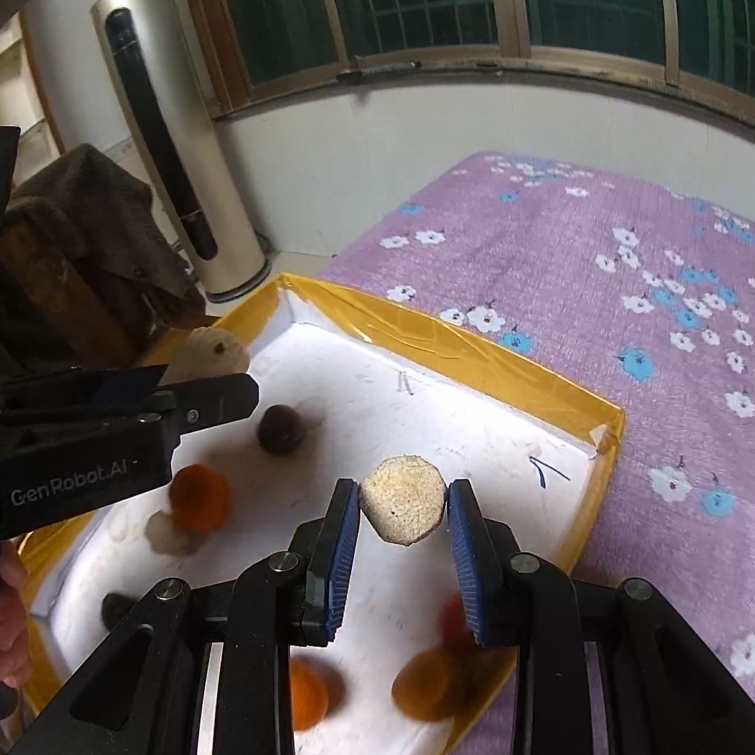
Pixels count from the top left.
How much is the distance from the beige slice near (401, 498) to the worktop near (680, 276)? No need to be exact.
31 cm

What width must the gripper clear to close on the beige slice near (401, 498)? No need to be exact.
3 cm

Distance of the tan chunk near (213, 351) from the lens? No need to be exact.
15 cm

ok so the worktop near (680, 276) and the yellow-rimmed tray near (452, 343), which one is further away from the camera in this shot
the worktop

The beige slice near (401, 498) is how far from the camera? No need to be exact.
11 cm

